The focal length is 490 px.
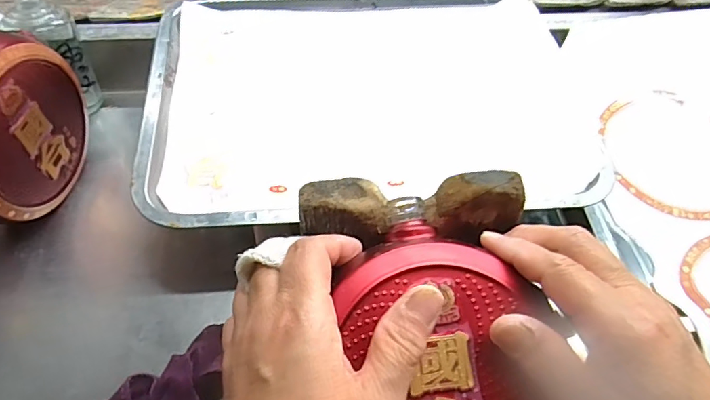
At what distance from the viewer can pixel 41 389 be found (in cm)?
32.9

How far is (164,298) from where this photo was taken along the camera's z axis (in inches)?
14.45

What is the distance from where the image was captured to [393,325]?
209mm

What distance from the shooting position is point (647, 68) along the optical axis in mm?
501

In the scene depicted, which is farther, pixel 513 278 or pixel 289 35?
pixel 289 35

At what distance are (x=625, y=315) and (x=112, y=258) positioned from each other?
35.3 cm

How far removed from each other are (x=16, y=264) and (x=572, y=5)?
1.918 feet

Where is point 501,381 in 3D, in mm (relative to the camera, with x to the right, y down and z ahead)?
(69, 85, 231)

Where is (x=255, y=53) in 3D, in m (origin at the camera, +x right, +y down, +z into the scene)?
(-0.091, -0.133, 0.454)

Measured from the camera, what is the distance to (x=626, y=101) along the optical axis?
47.7 centimetres

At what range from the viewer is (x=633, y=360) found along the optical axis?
0.201 metres

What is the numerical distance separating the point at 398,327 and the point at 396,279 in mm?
33

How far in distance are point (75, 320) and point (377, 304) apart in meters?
0.253

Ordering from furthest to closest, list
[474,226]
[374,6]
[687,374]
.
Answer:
[374,6] → [474,226] → [687,374]

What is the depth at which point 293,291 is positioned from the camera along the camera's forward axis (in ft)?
0.708

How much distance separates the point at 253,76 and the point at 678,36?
43.1 centimetres

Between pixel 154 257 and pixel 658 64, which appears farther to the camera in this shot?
pixel 658 64

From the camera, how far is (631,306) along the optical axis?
212 mm

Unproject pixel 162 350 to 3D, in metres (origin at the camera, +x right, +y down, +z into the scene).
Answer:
(-0.139, 0.109, 0.346)

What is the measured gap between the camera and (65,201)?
410 millimetres

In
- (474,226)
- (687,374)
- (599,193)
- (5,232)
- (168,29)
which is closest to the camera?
(687,374)

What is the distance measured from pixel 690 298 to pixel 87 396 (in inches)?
17.16

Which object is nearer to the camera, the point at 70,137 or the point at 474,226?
the point at 474,226
